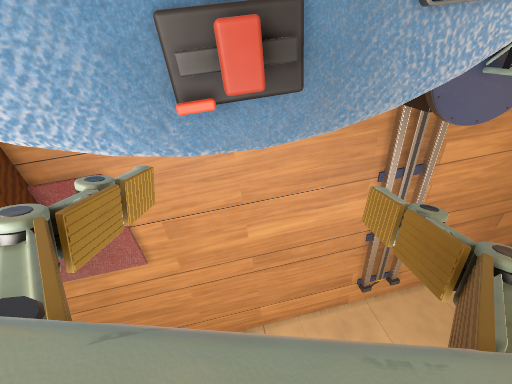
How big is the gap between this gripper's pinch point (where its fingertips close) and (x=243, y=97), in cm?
10.6

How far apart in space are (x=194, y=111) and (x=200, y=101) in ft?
0.03

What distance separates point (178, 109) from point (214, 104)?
0.03 meters

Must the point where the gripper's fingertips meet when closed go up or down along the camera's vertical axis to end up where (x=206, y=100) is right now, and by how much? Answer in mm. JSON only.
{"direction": "up", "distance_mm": 86}

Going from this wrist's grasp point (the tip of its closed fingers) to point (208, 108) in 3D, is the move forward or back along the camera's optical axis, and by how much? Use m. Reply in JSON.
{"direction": "forward", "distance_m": 0.020}

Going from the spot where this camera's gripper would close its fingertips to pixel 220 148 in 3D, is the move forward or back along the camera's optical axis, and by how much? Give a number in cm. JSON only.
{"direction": "forward", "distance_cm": 6.9}

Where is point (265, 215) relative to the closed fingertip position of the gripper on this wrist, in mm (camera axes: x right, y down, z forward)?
(46, 123, 1074)

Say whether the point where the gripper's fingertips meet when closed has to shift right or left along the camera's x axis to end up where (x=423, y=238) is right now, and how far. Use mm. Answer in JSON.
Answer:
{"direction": "right", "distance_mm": 89}

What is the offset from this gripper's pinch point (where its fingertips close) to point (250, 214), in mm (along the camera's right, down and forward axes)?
(-33, 115, 1051)

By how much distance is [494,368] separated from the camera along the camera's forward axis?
0.095 feet

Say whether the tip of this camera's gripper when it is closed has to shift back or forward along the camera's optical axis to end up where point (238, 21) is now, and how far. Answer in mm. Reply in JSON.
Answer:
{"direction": "back", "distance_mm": 19}

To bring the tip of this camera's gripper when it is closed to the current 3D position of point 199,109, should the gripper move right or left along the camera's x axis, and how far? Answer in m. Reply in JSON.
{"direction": "left", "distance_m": 0.056}

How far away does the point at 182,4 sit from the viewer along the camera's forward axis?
198 millimetres

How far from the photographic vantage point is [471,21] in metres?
0.25

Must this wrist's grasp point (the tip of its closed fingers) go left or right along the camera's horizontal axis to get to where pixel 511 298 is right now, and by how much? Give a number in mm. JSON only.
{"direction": "right", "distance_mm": 93}

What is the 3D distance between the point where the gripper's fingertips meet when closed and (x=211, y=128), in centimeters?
10.3

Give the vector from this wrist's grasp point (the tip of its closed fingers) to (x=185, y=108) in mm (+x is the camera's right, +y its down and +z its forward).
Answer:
(-68, -78, 16)

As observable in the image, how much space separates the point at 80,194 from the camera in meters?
0.13

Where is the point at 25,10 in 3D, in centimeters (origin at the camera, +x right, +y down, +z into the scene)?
(-17.5, -13.8, 18.2)
